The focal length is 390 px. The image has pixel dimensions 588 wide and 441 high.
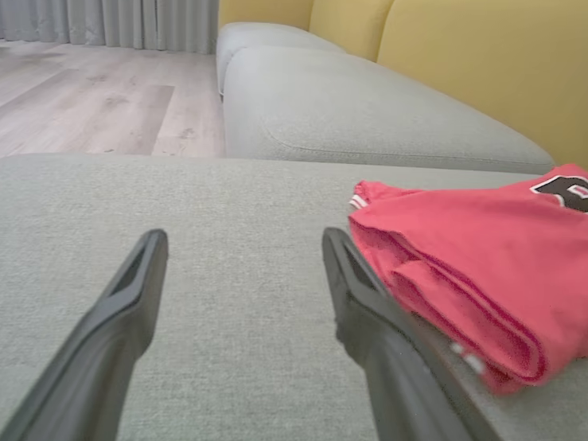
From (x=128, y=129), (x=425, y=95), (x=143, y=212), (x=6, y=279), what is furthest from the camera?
(x=128, y=129)

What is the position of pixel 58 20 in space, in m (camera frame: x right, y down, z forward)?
(-1.936, -1.662, 2.928)

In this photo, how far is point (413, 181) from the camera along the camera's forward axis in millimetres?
443

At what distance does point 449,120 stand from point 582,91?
243 millimetres

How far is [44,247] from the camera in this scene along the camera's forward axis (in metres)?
0.248

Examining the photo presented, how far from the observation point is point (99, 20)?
3.008m

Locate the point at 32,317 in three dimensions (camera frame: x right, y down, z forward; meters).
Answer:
(-0.144, 0.054, 0.197)

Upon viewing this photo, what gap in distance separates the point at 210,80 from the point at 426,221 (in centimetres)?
238.6

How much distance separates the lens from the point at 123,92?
1936 millimetres

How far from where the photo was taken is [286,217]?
12.70 inches

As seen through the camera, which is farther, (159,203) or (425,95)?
(425,95)

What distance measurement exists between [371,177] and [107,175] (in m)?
0.281

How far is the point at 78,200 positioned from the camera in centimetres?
30.9

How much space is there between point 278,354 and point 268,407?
0.030 meters

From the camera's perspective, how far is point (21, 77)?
195.2cm

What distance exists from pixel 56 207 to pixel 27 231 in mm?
39

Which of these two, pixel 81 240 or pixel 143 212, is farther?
pixel 143 212

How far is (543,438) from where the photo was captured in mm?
182

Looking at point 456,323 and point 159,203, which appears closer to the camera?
point 456,323

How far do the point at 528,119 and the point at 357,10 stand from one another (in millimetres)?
1181

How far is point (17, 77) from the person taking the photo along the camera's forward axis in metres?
1.940

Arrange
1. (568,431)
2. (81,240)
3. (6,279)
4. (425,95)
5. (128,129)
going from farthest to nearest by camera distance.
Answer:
(128,129)
(425,95)
(81,240)
(6,279)
(568,431)

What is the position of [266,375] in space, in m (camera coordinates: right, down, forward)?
(-0.014, 0.076, 0.193)
